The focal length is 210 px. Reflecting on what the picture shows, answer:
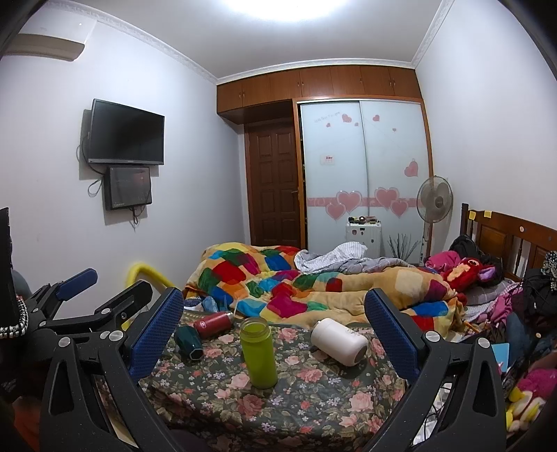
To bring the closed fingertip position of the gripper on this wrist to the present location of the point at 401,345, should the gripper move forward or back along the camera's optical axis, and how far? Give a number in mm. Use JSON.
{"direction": "back", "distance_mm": 56}

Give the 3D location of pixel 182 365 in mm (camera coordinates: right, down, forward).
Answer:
(-234, 355, 446)

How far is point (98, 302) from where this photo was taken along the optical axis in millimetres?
995

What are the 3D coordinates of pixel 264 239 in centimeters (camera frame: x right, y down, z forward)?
(-10.1, 13.5, 319.6)

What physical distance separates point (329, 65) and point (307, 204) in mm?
1712

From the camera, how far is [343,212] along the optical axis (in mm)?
2244

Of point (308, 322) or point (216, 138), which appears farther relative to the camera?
point (216, 138)

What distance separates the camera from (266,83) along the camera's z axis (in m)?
2.155

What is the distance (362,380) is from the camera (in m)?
0.360

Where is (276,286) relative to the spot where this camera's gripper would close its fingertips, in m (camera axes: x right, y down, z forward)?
(0.021, 0.234, 0.874)

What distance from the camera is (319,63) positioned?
74.45 inches

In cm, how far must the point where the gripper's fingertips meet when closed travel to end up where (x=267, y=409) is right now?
38.0

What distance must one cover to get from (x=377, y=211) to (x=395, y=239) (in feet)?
1.220

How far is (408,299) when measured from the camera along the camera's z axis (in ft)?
2.296

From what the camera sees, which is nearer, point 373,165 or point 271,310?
point 271,310

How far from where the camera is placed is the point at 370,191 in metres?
2.108

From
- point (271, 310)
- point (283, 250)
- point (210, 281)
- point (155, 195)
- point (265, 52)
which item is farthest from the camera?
point (265, 52)

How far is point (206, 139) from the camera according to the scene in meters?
2.245

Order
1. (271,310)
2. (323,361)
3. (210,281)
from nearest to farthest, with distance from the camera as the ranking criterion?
(323,361) → (271,310) → (210,281)

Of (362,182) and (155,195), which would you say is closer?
(155,195)

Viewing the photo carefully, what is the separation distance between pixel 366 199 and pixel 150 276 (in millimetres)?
2187

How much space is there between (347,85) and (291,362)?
2550 millimetres

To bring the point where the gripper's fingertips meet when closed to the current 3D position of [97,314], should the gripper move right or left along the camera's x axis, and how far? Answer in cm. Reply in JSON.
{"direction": "left", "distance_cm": 11.0}

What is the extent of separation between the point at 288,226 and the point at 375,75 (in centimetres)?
232.9

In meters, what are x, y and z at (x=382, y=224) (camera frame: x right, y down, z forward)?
(1.195, -0.059, 2.107)

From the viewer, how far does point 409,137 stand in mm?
1837

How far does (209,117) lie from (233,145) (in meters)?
0.695
